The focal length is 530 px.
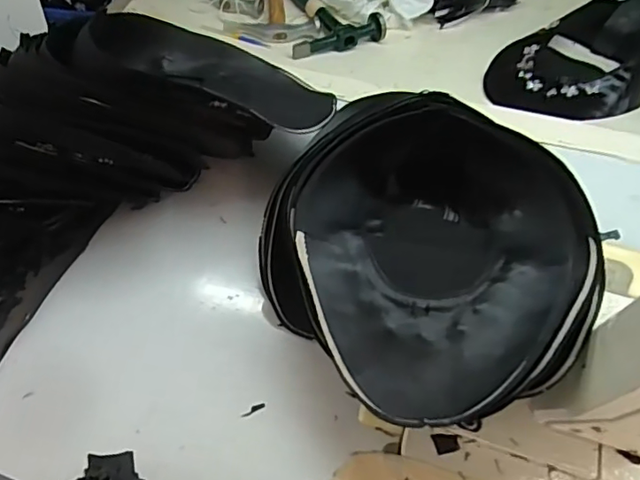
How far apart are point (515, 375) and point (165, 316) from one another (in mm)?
245

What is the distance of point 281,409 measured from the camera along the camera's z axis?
1.237ft

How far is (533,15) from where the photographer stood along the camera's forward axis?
84.5 centimetres

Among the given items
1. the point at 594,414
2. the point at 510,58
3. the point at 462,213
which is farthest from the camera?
the point at 510,58

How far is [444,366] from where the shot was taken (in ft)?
1.141

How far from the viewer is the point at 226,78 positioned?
519 millimetres

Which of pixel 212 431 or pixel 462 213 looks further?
pixel 462 213

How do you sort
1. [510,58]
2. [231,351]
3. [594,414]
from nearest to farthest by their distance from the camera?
[594,414], [231,351], [510,58]

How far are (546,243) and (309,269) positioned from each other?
16.5 cm

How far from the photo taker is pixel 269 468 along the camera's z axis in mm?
351

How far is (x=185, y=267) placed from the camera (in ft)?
1.436

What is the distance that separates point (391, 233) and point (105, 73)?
258 millimetres

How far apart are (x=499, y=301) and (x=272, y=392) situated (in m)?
0.164

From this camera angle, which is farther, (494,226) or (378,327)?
(494,226)

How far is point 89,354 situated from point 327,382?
0.584 ft

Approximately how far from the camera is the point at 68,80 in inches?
15.59

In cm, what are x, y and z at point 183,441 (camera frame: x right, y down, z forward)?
(-9.3, 13.6, 35.3)

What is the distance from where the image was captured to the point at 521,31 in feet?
2.673

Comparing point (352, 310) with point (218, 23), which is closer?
point (352, 310)

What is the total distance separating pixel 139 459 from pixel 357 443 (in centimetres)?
14.5

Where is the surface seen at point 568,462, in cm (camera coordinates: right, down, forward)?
(15.1, 13.8, 36.5)

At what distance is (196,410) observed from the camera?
0.368m

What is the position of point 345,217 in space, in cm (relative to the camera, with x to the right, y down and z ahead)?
(1.8, -1.8, 42.2)
